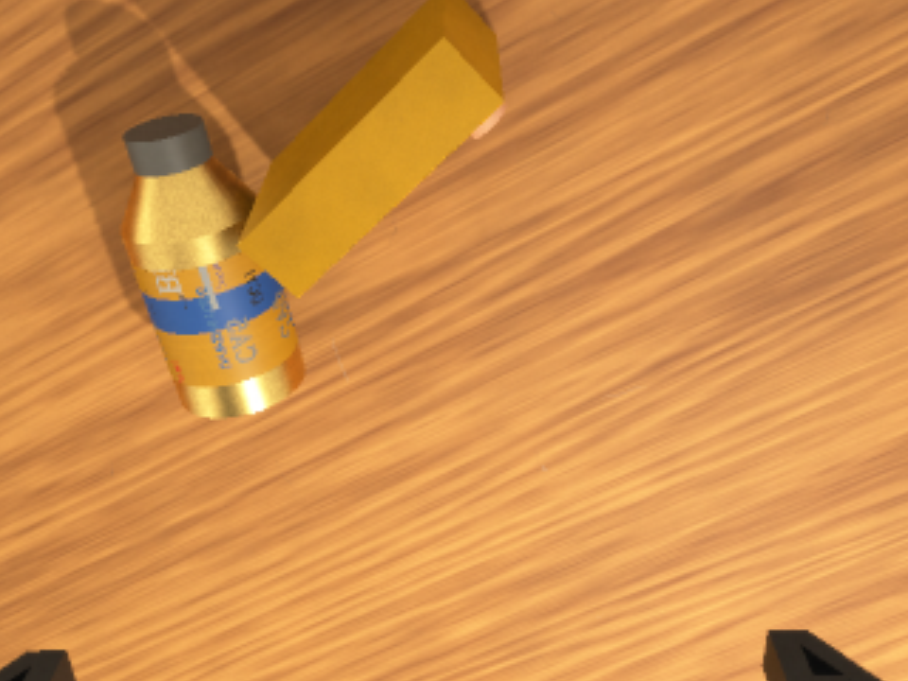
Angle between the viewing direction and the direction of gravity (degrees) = 29
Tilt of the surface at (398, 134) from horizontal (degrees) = 0
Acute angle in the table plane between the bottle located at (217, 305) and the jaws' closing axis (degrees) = 83
